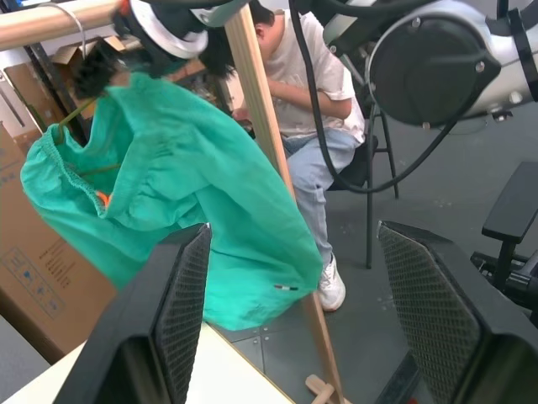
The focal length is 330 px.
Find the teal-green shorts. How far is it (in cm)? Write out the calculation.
Location: (176, 202)
Edge pixels: (92, 125), (286, 308)
Apparent size = sqrt((286 - 92)**2 + (308 - 125)**2) = 267 px
Real size ~ 29.2 cm
Distance from the camera = focal length * real size / apparent size = 330 * 29.2 / 267 = 36.1 cm
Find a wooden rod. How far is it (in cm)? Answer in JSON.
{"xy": [42, 23], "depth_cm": 31.9}
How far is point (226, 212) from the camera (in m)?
0.36
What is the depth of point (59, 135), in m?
0.35
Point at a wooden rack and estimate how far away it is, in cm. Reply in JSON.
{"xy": [260, 117], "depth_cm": 47.1}
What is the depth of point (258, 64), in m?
0.42
